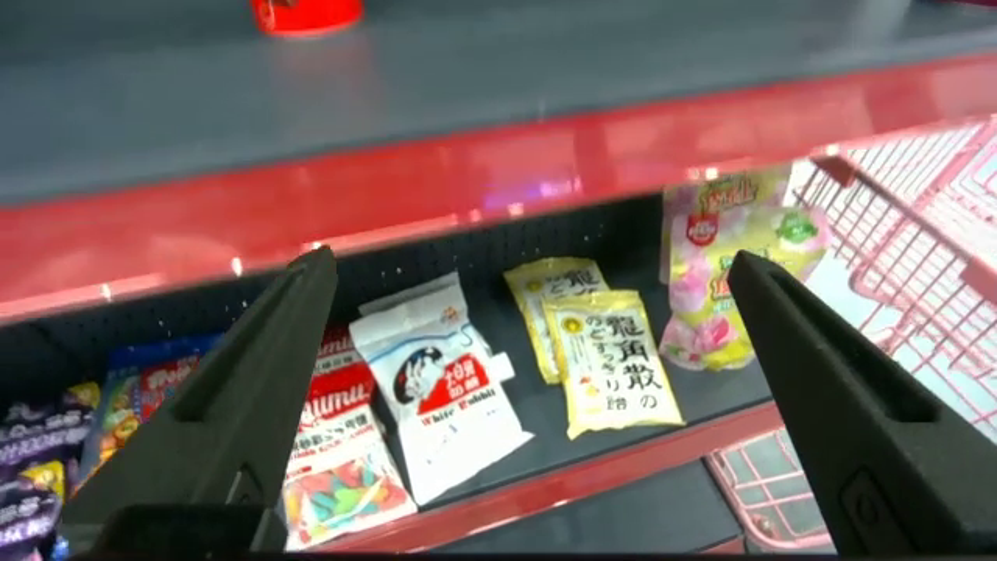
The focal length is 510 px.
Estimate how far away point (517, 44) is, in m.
0.278
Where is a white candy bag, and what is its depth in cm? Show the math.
Location: (416, 340)
Opposite edges: (395, 307), (476, 472)
Apparent size = √((476 − 395)² + (472 − 307)²) = 184 px
Actual size ≈ 20.7 cm
Distance from the camera = focal length × actual size ÷ apparent size = 510 × 20.7 ÷ 184 = 57.4 cm
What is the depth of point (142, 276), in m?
0.205
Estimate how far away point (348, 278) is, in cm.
64.1
